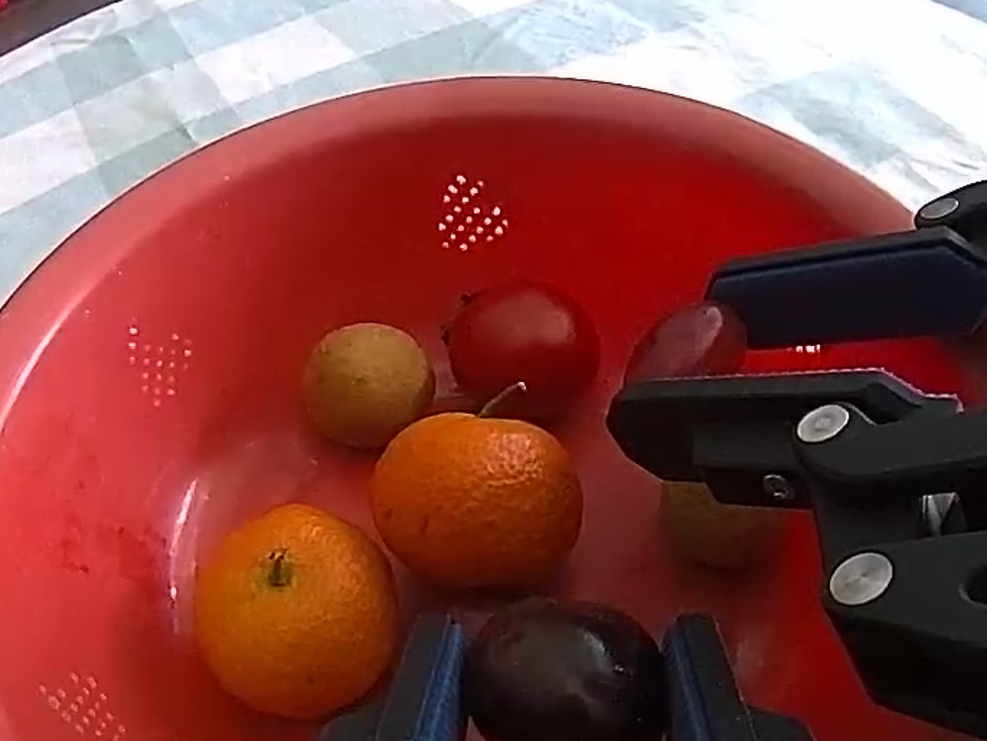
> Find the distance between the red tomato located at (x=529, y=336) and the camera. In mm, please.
approximately 191mm
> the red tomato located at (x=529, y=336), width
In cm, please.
approximately 3.3cm
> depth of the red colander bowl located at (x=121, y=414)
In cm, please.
approximately 16.6cm
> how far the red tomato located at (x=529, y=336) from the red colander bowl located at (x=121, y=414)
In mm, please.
approximately 88mm
